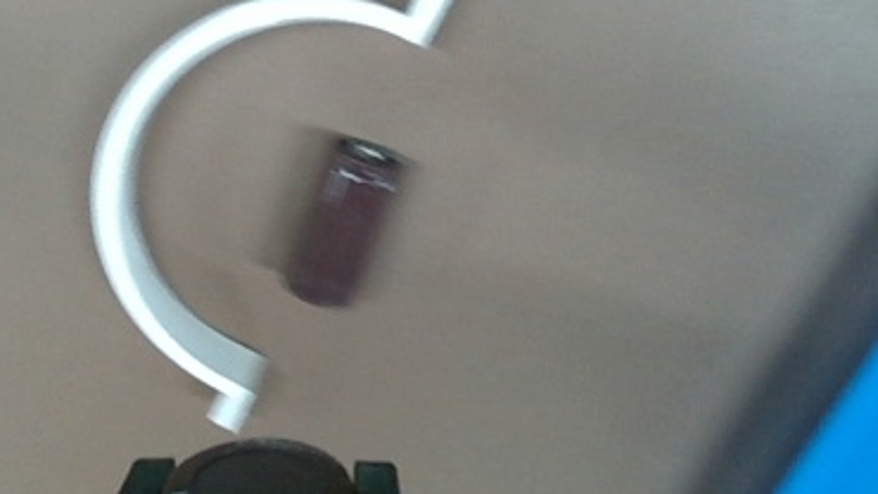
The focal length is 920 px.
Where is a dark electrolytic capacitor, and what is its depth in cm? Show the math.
Position in the image: (361, 176)
Edges: (311, 302), (374, 144)
Size in the image = √((374 - 311)² + (302 - 144)²) = 170 px
Actual size ≈ 6.5 cm
Depth = focal length · actual size / size in the image = 920 · 6.5 / 170 = 35.2 cm
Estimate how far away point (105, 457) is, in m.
0.414
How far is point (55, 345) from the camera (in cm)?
39.7
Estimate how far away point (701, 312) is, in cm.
37.6
